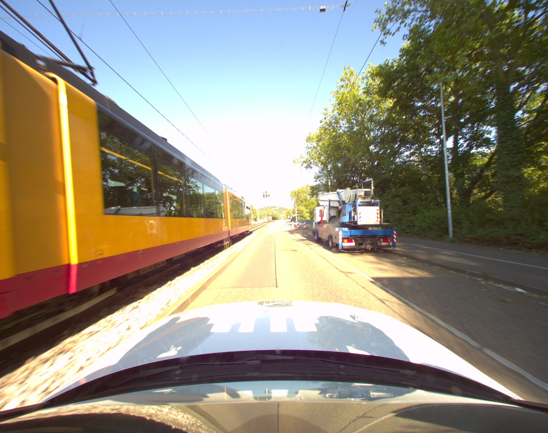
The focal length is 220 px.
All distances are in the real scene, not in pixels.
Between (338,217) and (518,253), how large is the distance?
6105 mm

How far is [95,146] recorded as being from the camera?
10.8 ft

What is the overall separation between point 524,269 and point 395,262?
2962mm

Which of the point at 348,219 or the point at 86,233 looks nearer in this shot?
the point at 86,233

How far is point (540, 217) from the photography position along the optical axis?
8.08 m

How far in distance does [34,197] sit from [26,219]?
28cm

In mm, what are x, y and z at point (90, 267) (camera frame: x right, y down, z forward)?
(-2604, 712, 3028)

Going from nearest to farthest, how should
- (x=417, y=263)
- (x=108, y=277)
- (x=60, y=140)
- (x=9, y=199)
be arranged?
(x=9, y=199), (x=60, y=140), (x=108, y=277), (x=417, y=263)

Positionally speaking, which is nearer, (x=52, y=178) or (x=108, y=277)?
(x=52, y=178)

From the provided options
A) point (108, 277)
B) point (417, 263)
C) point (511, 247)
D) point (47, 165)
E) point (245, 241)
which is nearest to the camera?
point (47, 165)

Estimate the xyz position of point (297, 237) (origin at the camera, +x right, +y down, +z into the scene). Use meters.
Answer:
(2.06, 1.79, 18.74)

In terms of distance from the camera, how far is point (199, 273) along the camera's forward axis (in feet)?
18.8

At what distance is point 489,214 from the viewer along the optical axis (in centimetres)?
1076

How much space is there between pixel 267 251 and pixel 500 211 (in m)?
10.1

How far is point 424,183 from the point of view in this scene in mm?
17656

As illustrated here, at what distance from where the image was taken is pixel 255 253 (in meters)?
9.95

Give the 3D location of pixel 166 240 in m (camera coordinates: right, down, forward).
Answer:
(-2.60, 0.57, 5.18)

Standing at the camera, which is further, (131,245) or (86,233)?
(131,245)

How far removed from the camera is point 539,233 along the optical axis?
293 inches

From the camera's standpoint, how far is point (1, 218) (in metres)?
2.08

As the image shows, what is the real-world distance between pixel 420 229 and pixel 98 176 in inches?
615

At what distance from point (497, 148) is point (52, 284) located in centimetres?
1390

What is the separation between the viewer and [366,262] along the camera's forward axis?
24.7ft
